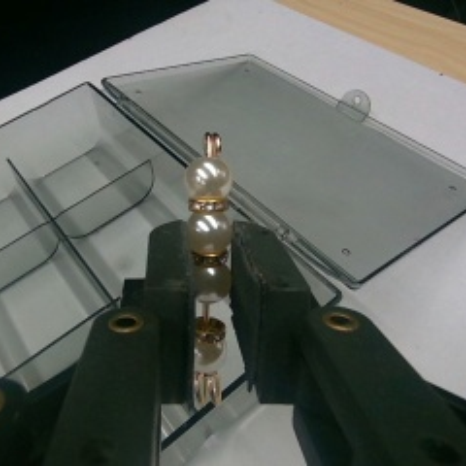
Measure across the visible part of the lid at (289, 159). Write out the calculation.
Real span ≈ 18.5 cm
Opposite edges: (135, 71), (427, 238)
Span in pixels = √((427 − 135)² + (238 − 71)²) = 336 px
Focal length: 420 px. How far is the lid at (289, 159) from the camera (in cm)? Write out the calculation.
Distance = focal length × real span ÷ span in pixels = 420 × 18.5 ÷ 336 = 23.1 cm
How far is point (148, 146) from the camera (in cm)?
21.4
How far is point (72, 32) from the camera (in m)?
0.371
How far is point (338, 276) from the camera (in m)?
0.151
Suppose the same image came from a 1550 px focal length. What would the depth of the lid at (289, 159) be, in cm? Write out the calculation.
Distance = focal length × real span ÷ span in pixels = 1550 × 18.5 ÷ 336 = 85.3 cm
